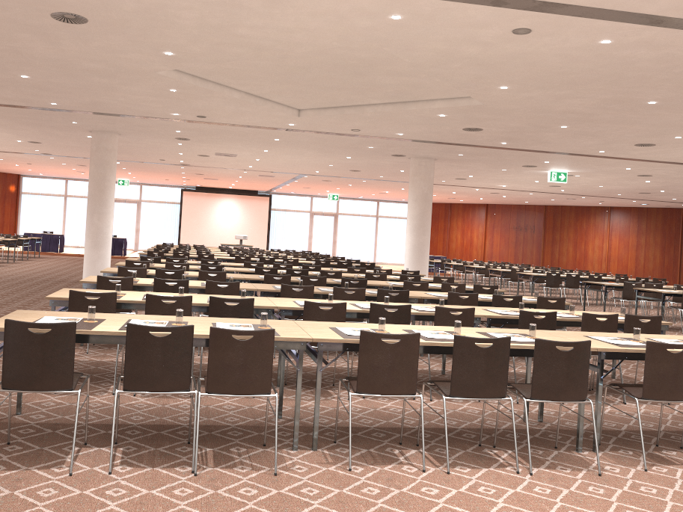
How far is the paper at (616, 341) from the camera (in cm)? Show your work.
Edge pixels: (590, 338), (645, 344)
True size ≈ 48.0 cm
Size in pixels = √((645 − 590)² + (344 − 338)²) = 55 px
Focal length ≈ 660 px
Depth = focal length × true size / size in pixels = 660 × 48.0 / 55 = 576.0 cm
